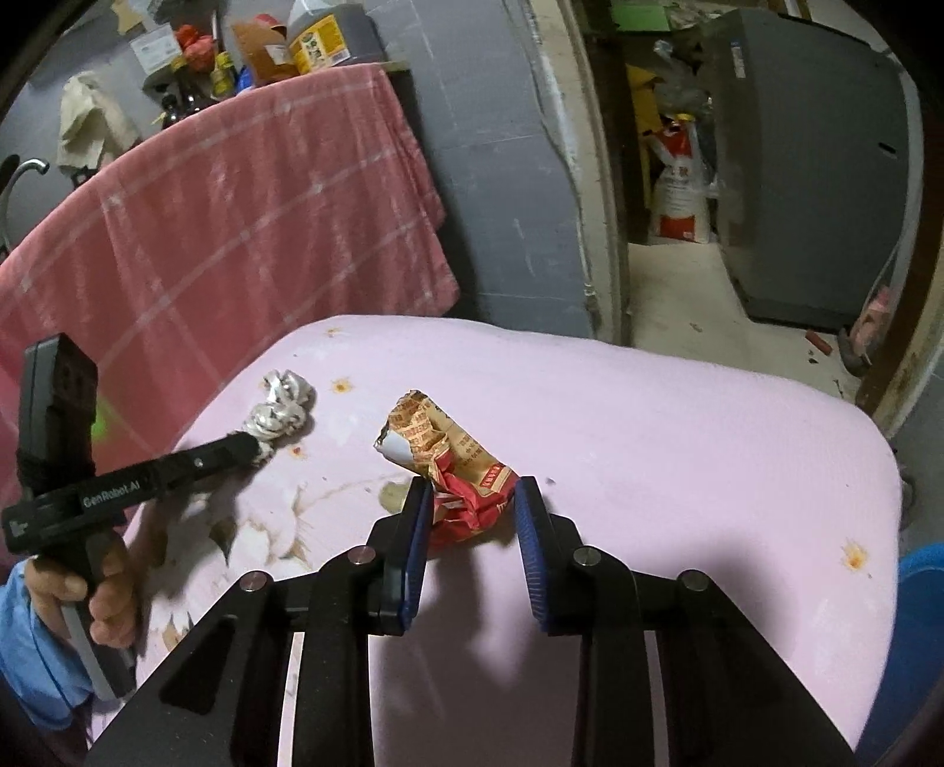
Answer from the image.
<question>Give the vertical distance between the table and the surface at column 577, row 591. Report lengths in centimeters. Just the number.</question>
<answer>4.1</answer>
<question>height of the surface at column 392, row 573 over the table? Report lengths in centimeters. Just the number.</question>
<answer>5.3</answer>
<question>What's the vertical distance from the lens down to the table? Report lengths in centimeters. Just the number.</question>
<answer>12.5</answer>
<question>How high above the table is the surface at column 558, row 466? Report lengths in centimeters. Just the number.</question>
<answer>0.0</answer>
